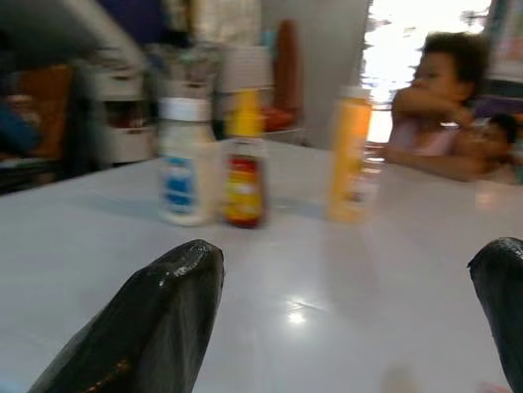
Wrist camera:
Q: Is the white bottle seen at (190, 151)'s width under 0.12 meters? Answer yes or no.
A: Yes
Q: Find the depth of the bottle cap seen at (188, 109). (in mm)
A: 419 millimeters
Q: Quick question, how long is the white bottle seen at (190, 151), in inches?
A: 5.4 inches
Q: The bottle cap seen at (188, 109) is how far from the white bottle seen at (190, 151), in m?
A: 0.043 meters
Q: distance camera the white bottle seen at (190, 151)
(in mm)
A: 431 millimeters
